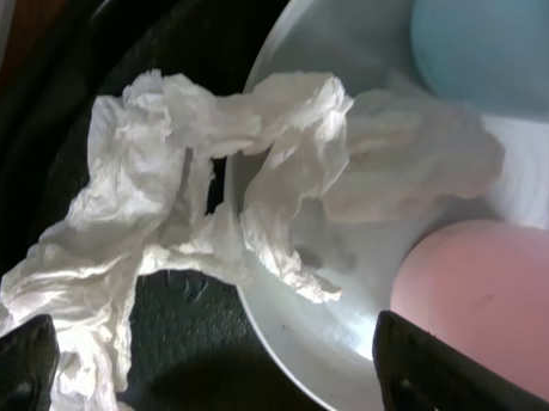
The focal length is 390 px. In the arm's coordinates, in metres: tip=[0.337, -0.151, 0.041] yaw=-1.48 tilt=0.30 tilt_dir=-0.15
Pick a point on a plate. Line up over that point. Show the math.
Plate: at (337, 316)
Spot straight below the gripper: (206, 267)
Error right in the image ≈ 0.050 m
Error up in the image ≈ -0.020 m
Image right, in the arm's axes = (cos(yaw), sin(yaw)) = (cos(-1.48), sin(-1.48)) = (0.091, -0.996)
Image up, in the arm's axes = (-sin(yaw), cos(yaw)) = (0.996, 0.091)
Move = error right × image right + error up × image up = 0.050 × (0.091, -0.996) + (-0.020) × (0.996, 0.091) = (-0.015, -0.052) m
New position = tip + move = (0.337, -0.151) + (-0.015, -0.052) = (0.322, -0.203) m
Length of the move = √((-0.015)² + (-0.052)²) = 0.054 m
Lined up to begin with (within 0.02 m)? 0.054 ≥ 0.02, so no
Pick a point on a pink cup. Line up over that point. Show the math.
Pink cup: at (505, 304)
Spot straight below the gripper: (206, 267)
Error right in the image ≈ 0.073 m
Error up in the image ≈ 0.007 m, after correcting for the viewing angle (in raw pixels, the point is below the landing spot)
Image right, in the arm's axes = (cos(yaw), sin(yaw)) = (cos(-1.48), sin(-1.48)) = (0.091, -0.996)
Image up, in the arm's axes = (-sin(yaw), cos(yaw)) = (0.996, 0.091)
Move = error right × image right + error up × image up = 0.073 × (0.091, -0.996) + 0.007 × (0.996, 0.091) = (0.014, -0.072) m
New position = tip + move = (0.337, -0.151) + (0.014, -0.072) = (0.351, -0.223) m
Length of the move = √(0.014² + (-0.072)²) = 0.073 m
Lined up to begin with (within 0.02 m)? 0.073 ≥ 0.02, so no
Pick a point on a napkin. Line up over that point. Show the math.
Napkin: at (182, 184)
Spot straight below the gripper: (206, 267)
Error right in the image ≈ -0.008 m
Error up in the image ≈ 0.034 m
Image right, in the arm's axes = (cos(yaw), sin(yaw)) = (cos(-1.48), sin(-1.48)) = (0.091, -0.996)
Image up, in the arm's axes = (-sin(yaw), cos(yaw)) = (0.996, 0.091)
Move = error right × image right + error up × image up = -0.008 × (0.091, -0.996) + 0.034 × (0.996, 0.091) = (0.033, 0.011) m
New position = tip + move = (0.337, -0.151) + (0.033, 0.011) = (0.370, -0.140) m
Length of the move = √(0.033² + 0.011²) = 0.035 m
Lined up to begin with (within 0.02 m)? 0.035 ≥ 0.02, so no
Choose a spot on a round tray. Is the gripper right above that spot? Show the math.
Round tray: at (62, 114)
Spot straight below the gripper: (206, 267)
Error right in the image ≈ -0.046 m
Error up in the image ≈ 0.053 m
Image right, in the arm's axes = (cos(yaw), sin(yaw)) = (cos(-1.48), sin(-1.48)) = (0.091, -0.996)
Image up, in the arm's axes = (-sin(yaw), cos(yaw)) = (0.996, 0.091)
Move = error right × image right + error up × image up = -0.046 × (0.091, -0.996) + 0.053 × (0.996, 0.091) = (0.049, 0.051) m
New position = tip + move = (0.337, -0.151) + (0.049, 0.051) = (0.386, -0.100) m
Length of the move = √(0.049² + 0.051²) = 0.071 m
Lined up (within 0.02 m)? 0.071 ≥ 0.02, so no
